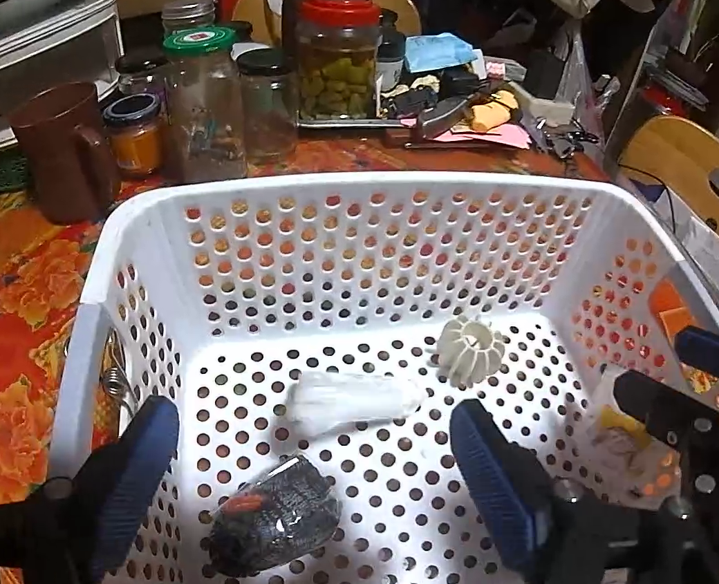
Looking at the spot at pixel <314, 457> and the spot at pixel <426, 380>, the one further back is the spot at pixel <426, 380>.
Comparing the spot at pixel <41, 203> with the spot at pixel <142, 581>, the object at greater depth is the spot at pixel <41, 203>.
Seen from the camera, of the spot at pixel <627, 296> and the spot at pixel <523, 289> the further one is the spot at pixel <523, 289>.
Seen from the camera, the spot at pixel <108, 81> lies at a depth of 13.8 inches.
